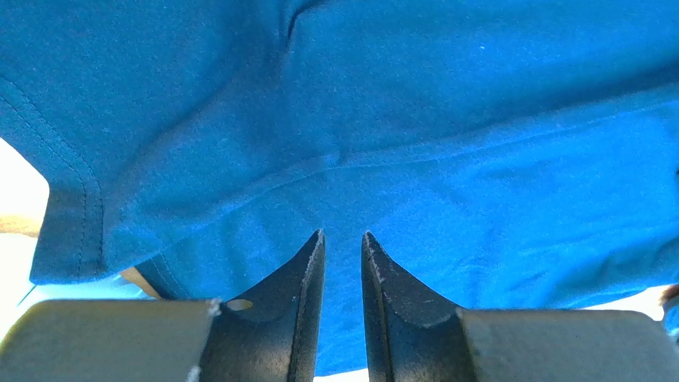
[request] Looking at this photo, what's the depth of pixel (642,220), in millimetres? Just the number.
[reply] 242
[request] Depth of pixel (527,75) from the viewer, in millimetres? Just the number.
[reply] 158
[request] Which is further off, pixel (520,277) or pixel (627,337)?
[reply] pixel (520,277)
[request] How far from the camera would you say pixel (538,88) is, in millimetres? Just the number.
[reply] 162
[request] Would you say pixel (444,137) sits under 76 mm away from the camera? Reply YES or NO.
[reply] NO
